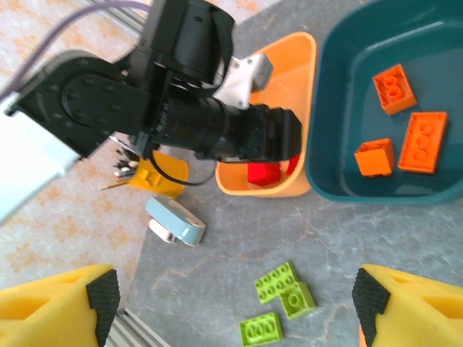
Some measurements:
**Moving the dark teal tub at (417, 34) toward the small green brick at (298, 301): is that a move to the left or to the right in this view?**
Left.

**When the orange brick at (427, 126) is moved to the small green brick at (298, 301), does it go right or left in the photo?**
Left.

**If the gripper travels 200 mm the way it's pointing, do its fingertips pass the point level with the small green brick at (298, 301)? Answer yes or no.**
Yes.

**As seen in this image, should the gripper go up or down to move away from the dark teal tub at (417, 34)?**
Down.

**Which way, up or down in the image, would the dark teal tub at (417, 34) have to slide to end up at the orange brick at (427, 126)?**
Down.

